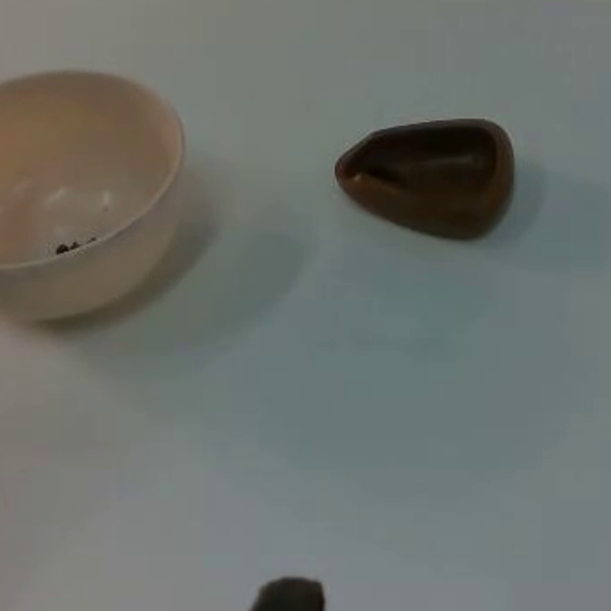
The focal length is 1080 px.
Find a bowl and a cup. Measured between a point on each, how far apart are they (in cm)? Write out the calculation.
Bowl: pixel (38, 193), depth ~ 58.9 cm
Cup: pixel (429, 176), depth ~ 57.6 cm
Offset across the image ~ 21.2 cm
Depth offset = 58.9 - 57.6 = 1.3 cm
Distance = sqrt(offset across the image**2 + depth offset**2) = sqrt(21.2**2 + 1.3**2) = 21.2 cm
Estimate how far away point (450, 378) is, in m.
0.502
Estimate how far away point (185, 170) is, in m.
0.617
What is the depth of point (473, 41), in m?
0.675
